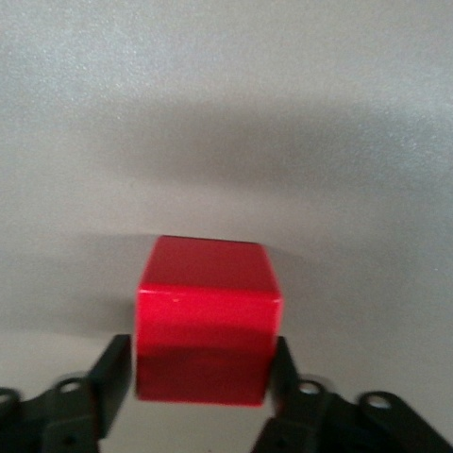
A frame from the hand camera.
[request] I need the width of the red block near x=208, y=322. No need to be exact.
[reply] 5 cm
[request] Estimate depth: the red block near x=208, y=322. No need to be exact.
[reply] 12 cm
